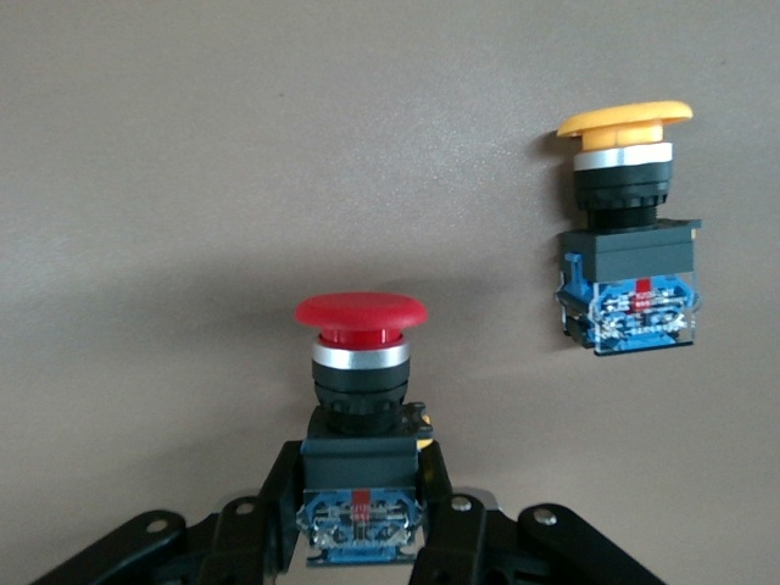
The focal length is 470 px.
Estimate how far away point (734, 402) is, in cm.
18.0
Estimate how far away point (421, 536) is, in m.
0.151
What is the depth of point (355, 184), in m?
0.164
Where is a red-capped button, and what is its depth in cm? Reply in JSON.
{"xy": [358, 322], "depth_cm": 12.3}
